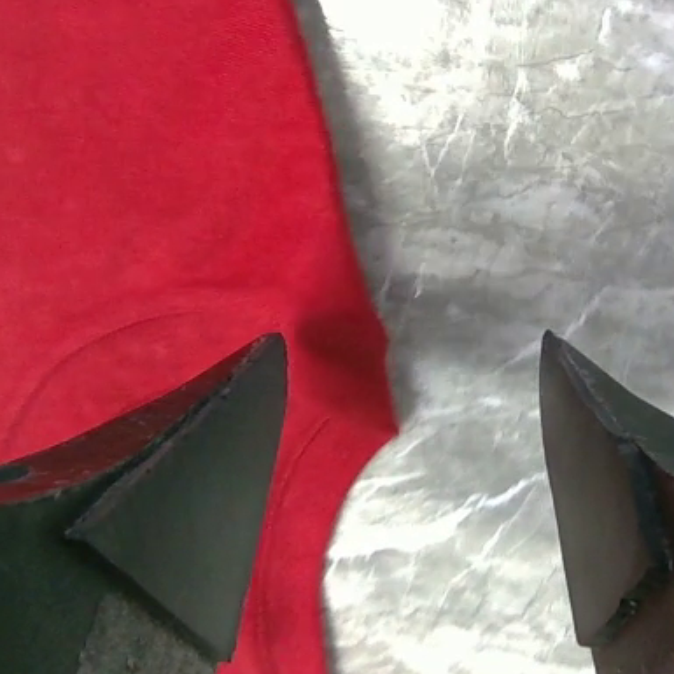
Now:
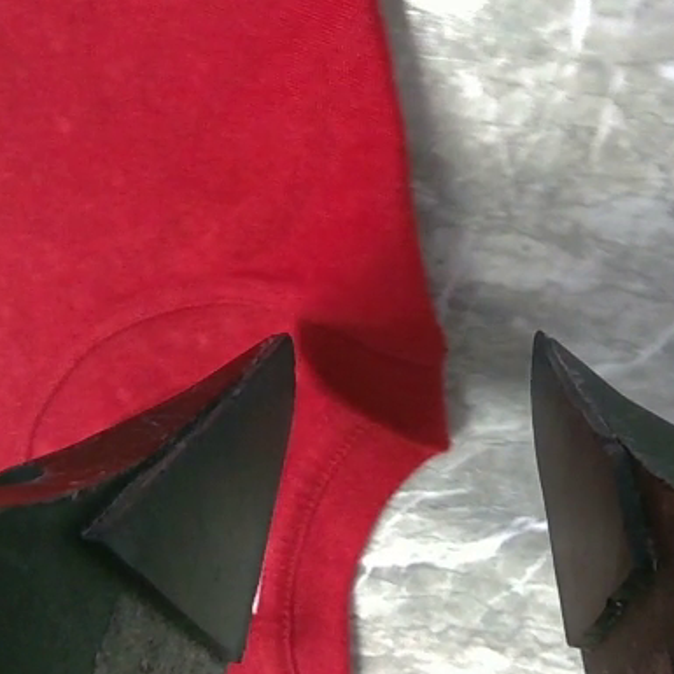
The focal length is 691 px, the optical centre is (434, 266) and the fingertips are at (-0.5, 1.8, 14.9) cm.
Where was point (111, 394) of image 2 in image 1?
[77, 410]
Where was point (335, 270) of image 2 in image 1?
[279, 274]
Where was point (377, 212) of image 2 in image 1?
[313, 217]
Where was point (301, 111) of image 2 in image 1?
[236, 128]
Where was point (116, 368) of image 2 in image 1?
[81, 384]
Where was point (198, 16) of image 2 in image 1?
[135, 47]
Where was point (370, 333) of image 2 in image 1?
[316, 330]
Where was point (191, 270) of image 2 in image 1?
[145, 284]
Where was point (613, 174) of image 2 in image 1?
[524, 165]
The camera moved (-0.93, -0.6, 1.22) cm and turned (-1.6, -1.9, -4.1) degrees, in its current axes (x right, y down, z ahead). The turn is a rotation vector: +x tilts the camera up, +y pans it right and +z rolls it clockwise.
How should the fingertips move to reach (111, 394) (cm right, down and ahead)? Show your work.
In image 1: (77, 410)
Lens distortion: small
Without the rotation = (77, 410) rotated by (1.6, 1.9, 4.1) degrees = (99, 363)
Shift in y = 363 - 394 = -31 px
Pixels from centre = 363 - 266 = 97 px
Depth = (focal length * move down - pixels from centre * move ahead) / shift = (691 * (-0.6) - 97 * 1.22) / (-31) = (-414.6 - 118.34) / (-31) = -532.94 / (-31) = 17.2 cm
Right of the camera = (x - centre x) * depth / focal length = (111 - 434) * 17.2 / 691 = -8.0 cm
Down from the camera = (y - centre y) * depth / focal length = (394 - 266) * 17.2 / 691 = 3.2 cm
Offset = (right, down, depth) - fingertips = (-8.0, 3.2, 17.2) - (-0.5, 1.8, 14.9) = (-7.5, 1.4, 2.3) cm
Would closing now pinch that exact spot? no
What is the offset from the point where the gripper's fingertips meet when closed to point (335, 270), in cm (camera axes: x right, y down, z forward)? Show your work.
In image 1: (279, 274)
Lens distortion: small
Without the rotation = (279, 274) rotated by (1.6, 1.9, 4.1) degrees = (303, 245)
Shift in x = 303 - 335 = -32 px
Pixels from centre = 303 - 434 = -131 px
Depth = (focal length * move right - pixels from centre * move ahead) / shift = (691 * (-0.93) - (-131) * 1.22) / (-32) = (-642.63 - (-159.82)) / (-32) = -482.81 / (-32) = 15.1 cm
Right of the camera = (x - centre x) * depth / focal length = (335 - 434) * 15.1 / 691 = -2.2 cm
Down from the camera = (y - centre y) * depth / focal length = (270 - 266) * 15.1 / 691 = 0.1 cm
Offset = (right, down, depth) - fingertips = (-2.2, 0.1, 15.1) - (-0.5, 1.8, 14.9) = (-1.7, -1.7, 0.2) cm
Would closing now pinch that exact spot? maybe
